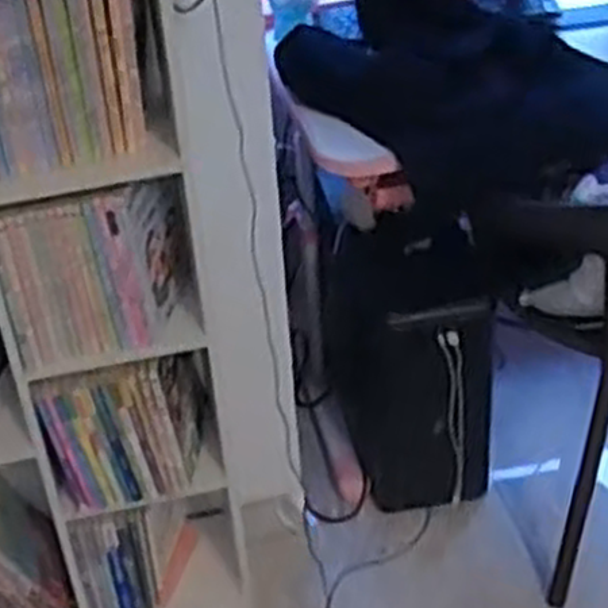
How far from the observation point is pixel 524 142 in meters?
1.539

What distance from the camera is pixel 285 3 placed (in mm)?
1668

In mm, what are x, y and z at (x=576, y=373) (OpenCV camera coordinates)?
(501, 126, 2046)

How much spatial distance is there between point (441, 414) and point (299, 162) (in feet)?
1.595

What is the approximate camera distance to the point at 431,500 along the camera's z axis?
1728 millimetres

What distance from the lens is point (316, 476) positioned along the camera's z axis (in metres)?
1.978

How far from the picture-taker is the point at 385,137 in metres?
1.592

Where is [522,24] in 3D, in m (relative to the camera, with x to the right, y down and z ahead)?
(0.338, -0.435, 1.675)

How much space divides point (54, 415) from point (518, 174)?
0.738 meters

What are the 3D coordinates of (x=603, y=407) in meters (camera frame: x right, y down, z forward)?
(0.414, 0.142, 1.547)

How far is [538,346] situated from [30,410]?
1062 mm

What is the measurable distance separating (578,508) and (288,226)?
2.186 ft

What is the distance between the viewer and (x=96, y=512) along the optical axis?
4.675ft

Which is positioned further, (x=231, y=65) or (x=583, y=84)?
(x=583, y=84)

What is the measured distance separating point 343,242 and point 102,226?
25.79 inches

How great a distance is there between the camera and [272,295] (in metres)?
1.398

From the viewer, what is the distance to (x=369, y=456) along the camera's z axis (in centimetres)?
180.8

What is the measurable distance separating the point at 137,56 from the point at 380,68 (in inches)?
21.58

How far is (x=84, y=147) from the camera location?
1.142 metres
